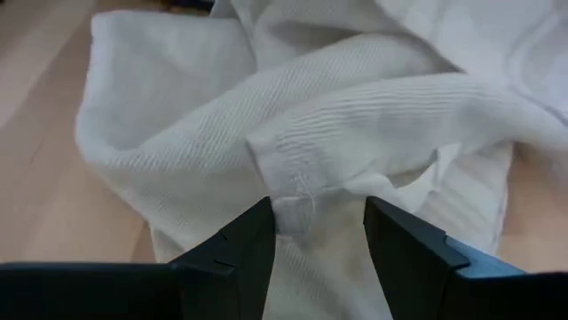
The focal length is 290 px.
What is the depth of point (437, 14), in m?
0.129
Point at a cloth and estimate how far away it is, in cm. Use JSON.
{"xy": [318, 103], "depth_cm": 10.9}
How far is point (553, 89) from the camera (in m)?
0.145
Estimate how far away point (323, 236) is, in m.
0.119
